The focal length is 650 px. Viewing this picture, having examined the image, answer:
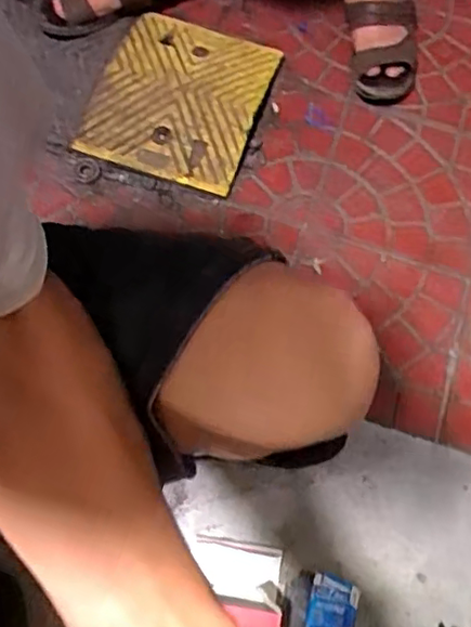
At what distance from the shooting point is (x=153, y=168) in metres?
0.973

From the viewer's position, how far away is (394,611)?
2.579 ft

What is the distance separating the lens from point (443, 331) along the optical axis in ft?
3.000

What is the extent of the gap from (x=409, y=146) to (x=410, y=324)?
29.4 cm

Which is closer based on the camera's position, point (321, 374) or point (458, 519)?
point (321, 374)

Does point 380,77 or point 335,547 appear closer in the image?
point 335,547

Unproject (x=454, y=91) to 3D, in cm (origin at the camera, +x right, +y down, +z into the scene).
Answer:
(37.3, -37.9, 109.9)

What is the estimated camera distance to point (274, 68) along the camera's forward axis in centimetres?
103.6

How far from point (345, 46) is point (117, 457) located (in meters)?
0.947

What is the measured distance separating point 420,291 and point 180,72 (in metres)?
0.506

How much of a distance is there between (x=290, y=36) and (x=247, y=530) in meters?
0.814

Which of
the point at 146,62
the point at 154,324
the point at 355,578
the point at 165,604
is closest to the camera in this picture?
the point at 165,604

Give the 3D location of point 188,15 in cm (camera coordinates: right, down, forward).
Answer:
(-8.0, -51.2, 110.8)

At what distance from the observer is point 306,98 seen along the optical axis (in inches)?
41.66

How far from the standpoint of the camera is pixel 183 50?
3.439ft

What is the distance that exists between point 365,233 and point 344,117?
211mm

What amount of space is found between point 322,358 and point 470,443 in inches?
22.30

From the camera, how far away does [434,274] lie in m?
0.943

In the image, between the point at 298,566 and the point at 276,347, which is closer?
the point at 276,347

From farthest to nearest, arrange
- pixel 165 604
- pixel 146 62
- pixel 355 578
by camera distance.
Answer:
pixel 146 62 > pixel 355 578 > pixel 165 604

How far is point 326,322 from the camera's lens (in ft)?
1.181

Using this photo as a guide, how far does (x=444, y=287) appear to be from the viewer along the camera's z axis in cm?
93.6

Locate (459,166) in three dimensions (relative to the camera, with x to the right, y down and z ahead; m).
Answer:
(0.352, -0.232, 1.015)
